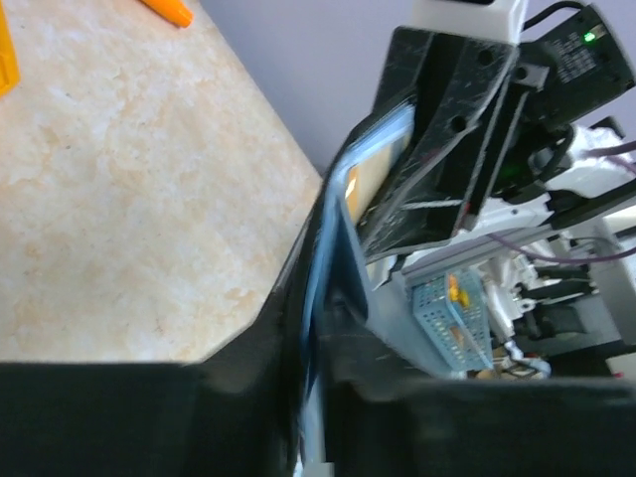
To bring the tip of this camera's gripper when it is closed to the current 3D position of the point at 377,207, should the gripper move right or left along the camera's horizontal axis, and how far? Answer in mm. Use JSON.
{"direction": "right", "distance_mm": 29}

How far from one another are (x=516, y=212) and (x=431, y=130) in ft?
1.257

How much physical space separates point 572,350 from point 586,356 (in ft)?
0.418

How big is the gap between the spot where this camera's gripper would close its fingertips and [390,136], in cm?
8.0

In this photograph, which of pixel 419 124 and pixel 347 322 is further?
pixel 419 124

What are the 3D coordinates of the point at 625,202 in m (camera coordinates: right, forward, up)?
(0.349, 0.491, 0.041)

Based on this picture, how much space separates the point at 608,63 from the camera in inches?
9.68

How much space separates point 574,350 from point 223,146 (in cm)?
424.9

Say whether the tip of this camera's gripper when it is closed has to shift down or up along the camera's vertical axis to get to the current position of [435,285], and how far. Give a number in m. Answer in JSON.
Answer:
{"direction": "down", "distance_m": 0.081}

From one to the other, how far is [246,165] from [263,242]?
4.78 inches

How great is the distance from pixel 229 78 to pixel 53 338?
49.1 centimetres

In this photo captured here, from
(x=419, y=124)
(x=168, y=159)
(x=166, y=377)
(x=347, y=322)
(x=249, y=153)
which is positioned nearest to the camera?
(x=166, y=377)

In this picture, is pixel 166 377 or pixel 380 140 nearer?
pixel 166 377

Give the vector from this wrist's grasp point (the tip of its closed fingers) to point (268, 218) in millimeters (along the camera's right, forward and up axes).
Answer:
(-67, 459, 48)

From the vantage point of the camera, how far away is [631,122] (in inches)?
27.53

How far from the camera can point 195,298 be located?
435mm

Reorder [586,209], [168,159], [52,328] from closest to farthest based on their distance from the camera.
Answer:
[52,328] < [168,159] < [586,209]

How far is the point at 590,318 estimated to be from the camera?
3.802 metres

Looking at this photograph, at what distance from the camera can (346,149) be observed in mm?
159

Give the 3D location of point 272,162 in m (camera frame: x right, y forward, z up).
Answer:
(-0.073, 0.682, 0.121)

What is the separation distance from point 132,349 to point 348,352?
0.317m

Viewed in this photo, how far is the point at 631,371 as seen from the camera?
3792 mm

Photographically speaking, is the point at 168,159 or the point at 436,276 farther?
the point at 436,276

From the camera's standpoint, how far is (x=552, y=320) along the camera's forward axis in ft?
12.909

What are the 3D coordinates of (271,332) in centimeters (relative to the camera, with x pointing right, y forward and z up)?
(-1.1, 10.4, -2.3)

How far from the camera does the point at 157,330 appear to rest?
38.4 centimetres

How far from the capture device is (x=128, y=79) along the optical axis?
48.0 centimetres
